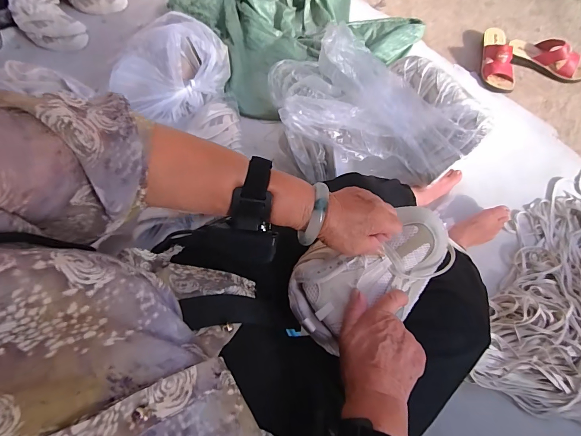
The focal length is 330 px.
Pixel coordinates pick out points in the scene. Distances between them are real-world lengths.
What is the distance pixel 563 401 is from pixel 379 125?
709 millimetres

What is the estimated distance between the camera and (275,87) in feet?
3.121

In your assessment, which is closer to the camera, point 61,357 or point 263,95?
point 61,357

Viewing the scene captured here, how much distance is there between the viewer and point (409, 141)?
0.758m

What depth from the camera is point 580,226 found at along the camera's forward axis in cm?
76.2

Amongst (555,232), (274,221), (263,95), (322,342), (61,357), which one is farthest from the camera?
(263,95)

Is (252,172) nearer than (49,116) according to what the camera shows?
No

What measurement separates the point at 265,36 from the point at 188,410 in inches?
44.76

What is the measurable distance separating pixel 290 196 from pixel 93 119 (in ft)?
0.547

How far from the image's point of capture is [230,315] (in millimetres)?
323

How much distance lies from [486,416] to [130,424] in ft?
2.491

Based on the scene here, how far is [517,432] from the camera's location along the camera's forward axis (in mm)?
631

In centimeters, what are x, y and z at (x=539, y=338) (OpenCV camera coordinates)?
(52.3, 25.3, 64.7)

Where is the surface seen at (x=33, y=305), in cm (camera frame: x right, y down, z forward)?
(-13.1, 4.5, 18.2)

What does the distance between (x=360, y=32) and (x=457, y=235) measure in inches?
28.85

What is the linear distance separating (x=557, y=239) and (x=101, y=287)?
0.949 metres

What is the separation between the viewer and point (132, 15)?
1.265m

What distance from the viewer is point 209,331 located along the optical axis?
0.299 metres

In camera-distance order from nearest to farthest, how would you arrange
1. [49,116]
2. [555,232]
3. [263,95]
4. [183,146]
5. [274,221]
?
[49,116]
[183,146]
[274,221]
[555,232]
[263,95]

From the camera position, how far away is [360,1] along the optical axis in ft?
3.773

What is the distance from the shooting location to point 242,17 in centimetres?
110.3

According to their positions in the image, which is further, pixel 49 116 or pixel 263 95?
pixel 263 95

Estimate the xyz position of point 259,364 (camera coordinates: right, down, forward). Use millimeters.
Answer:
(-27, 139, 316)
